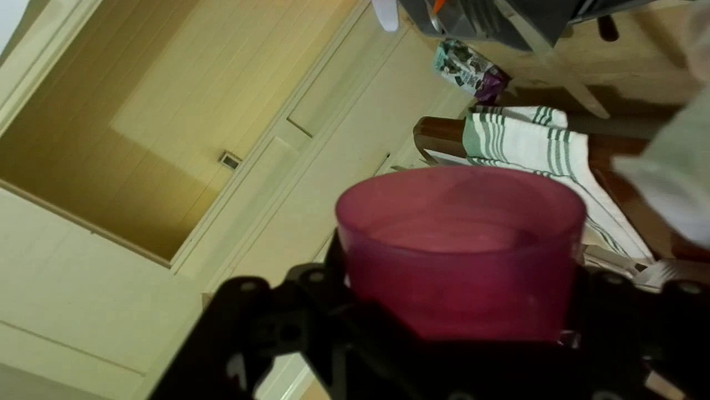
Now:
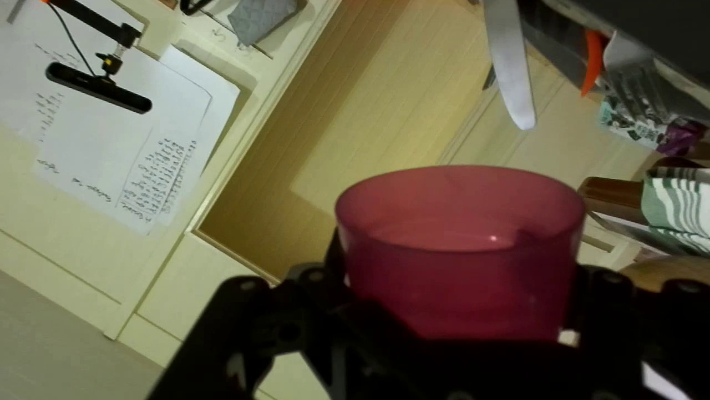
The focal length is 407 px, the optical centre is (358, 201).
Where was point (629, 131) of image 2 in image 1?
[456, 77]
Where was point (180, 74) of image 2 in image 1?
out of view
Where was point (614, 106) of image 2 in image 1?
[447, 52]
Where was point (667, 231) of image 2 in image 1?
[479, 159]
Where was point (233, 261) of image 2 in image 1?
[36, 206]
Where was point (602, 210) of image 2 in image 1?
[431, 146]
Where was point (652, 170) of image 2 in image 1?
[472, 107]
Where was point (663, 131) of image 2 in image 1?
[481, 77]
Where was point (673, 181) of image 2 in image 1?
[487, 116]
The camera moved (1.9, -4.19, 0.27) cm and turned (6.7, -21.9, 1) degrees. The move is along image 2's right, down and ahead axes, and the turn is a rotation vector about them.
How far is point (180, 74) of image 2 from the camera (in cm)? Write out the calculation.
Same point in image 1: out of view, so can't triangulate
Depth by eye ≈ 187.8 cm
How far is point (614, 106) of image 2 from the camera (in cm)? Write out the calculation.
Same point in image 1: (447, 52)
Lens distortion: small
Without the rotation = (447, 52) rotated by (-6.7, 21.9, -1) degrees = (624, 80)
Shift in y = 80 - 106 = -26 px
Pixels from centre = 80 - 201 = -121 px
Depth = (focal length · move down - pixels from centre · move ahead) / shift = (407 · (-4.19) - (-121) · 0.27) / (-26) = (-1705.33 - (-32.67)) / (-26) = -1672.66 / (-26) = 64.3 cm
